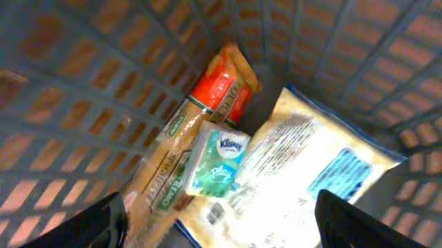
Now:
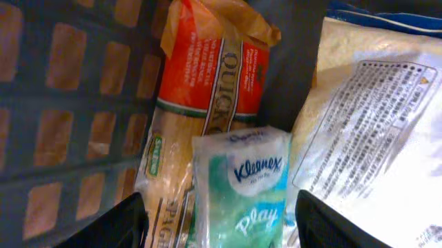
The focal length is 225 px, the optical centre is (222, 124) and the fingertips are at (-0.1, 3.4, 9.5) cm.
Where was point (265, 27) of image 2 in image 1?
[255, 81]
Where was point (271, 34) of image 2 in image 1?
[257, 85]
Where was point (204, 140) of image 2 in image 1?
[209, 123]
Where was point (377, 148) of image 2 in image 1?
[287, 155]
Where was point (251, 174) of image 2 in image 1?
[227, 146]
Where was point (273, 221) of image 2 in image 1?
[228, 178]
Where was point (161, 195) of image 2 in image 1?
[169, 149]
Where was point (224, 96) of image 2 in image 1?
[224, 106]
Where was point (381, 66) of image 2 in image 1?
[300, 118]
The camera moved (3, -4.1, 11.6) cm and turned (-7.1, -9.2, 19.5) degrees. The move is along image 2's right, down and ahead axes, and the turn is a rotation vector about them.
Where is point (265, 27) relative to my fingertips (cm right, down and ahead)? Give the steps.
Same point in image 1: (255, 81)
Lens distortion: small
With the camera's turn undone = (255, 81) rotated by (7.1, 9.2, -19.5) degrees = (272, 34)
Disparity in x = 272 - 265 = 7 px, too small to triangulate
Depth ≈ 15.7 cm
Right of the camera = (x - centre x) · depth / focal length = (265 - 222) · 15.7 / 225 = 3.0 cm
Down from the camera = (y - centre y) · depth / focal length = (27 - 124) · 15.7 / 225 = -6.8 cm
From the fingertips = (right, down, depth) - fingertips = (3.0, -6.8, 15.7) - (-0.1, 3.4, 9.5) = (3.1, -10.2, 6.2) cm
Would the fingertips close on that exact spot? no
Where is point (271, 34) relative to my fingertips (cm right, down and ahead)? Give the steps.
Same point in image 1: (257, 85)
Lens distortion: small
With the camera's turn undone = (257, 85) rotated by (7.1, 9.2, -19.5) degrees = (275, 37)
Disparity in x = 275 - 271 = 4 px, too small to triangulate
Depth ≈ 16.1 cm
Right of the camera = (x - centre x) · depth / focal length = (271 - 222) · 16.1 / 225 = 3.5 cm
Down from the camera = (y - centre y) · depth / focal length = (34 - 124) · 16.1 / 225 = -6.4 cm
From the fingertips = (right, down, depth) - fingertips = (3.5, -6.4, 16.1) - (-0.1, 3.4, 9.5) = (3.6, -9.8, 6.6) cm
Would the fingertips close on that exact spot? no
